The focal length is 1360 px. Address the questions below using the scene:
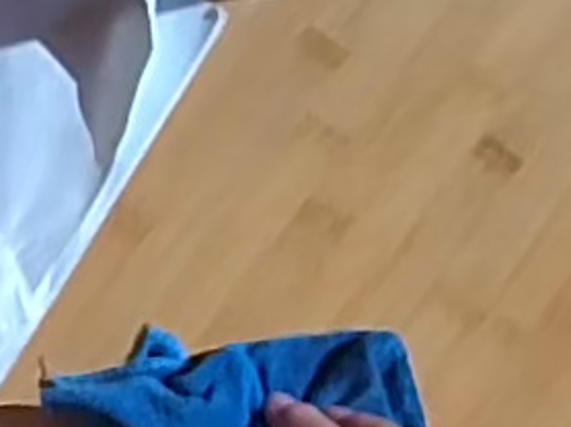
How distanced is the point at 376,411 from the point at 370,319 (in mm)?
41

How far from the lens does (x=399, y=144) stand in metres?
0.580

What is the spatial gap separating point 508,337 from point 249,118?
14.3 cm

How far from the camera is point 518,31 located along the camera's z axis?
23.29 inches

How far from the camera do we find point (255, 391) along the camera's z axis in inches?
21.19

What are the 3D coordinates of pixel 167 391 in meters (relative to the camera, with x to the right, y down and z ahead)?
(-0.046, 0.069, 0.528)

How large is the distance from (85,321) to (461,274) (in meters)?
0.157

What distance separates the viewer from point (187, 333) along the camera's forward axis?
22.05 inches

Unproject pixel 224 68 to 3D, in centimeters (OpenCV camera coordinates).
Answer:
(-2.5, -6.1, 57.8)

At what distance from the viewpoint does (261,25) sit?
0.581 metres

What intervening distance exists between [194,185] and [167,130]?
2.6 cm

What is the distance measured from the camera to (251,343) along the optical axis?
21.62 inches

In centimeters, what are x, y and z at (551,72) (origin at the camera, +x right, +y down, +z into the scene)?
(11.5, -6.1, 58.8)

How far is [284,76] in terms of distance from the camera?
0.579 meters

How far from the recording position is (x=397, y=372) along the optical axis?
55.4 centimetres

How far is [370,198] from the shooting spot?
57.5 cm

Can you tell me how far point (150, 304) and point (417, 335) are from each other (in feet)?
0.367

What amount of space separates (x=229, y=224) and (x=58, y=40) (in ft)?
0.342
